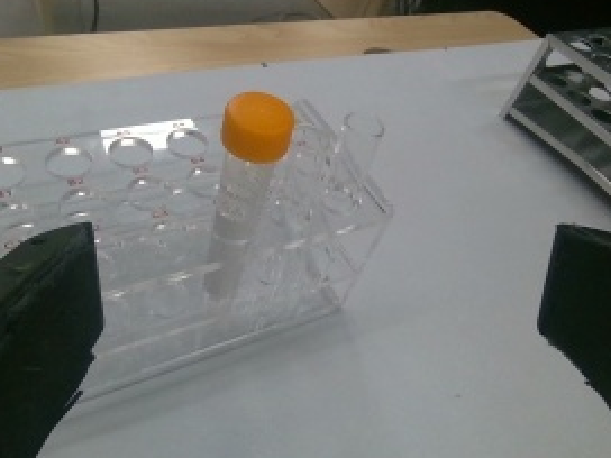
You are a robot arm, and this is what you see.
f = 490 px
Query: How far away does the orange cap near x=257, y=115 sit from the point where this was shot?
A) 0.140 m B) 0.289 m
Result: A
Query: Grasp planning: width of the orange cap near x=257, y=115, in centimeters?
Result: 2.0 cm.
